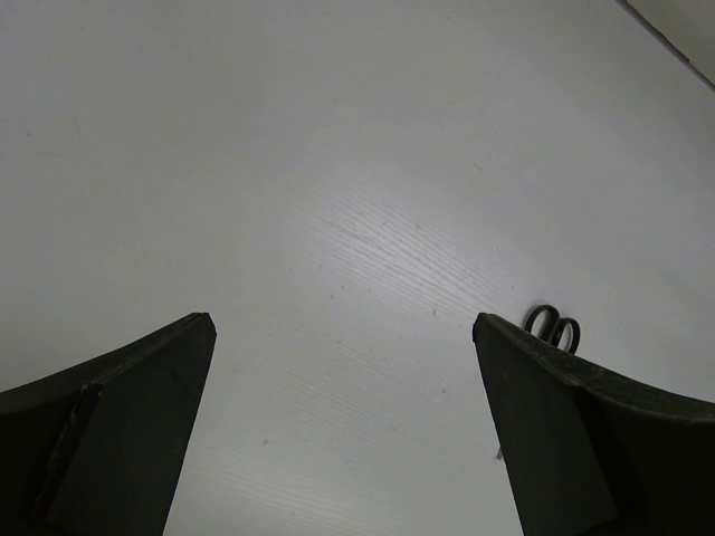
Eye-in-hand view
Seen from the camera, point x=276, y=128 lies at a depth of 0.362 m.
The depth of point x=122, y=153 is 0.324 m.
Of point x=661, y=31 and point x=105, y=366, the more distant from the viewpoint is point x=661, y=31.
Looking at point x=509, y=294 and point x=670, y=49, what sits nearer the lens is point x=509, y=294.
